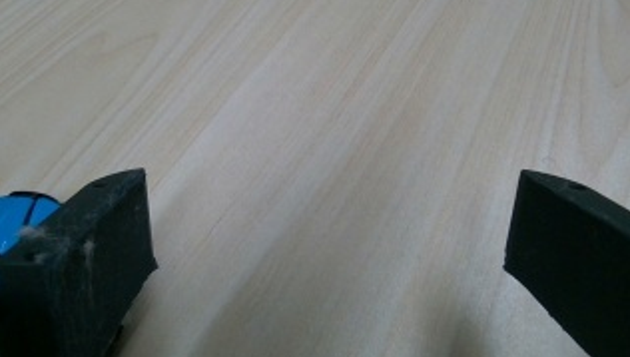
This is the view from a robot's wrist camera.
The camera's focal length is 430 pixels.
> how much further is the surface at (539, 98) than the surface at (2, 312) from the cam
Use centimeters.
9.5 centimetres
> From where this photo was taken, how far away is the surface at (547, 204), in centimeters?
8.6 centimetres
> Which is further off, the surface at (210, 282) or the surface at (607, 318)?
The surface at (210, 282)
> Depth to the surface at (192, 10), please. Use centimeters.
18.2 centimetres
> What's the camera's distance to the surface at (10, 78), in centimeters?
16.4 centimetres
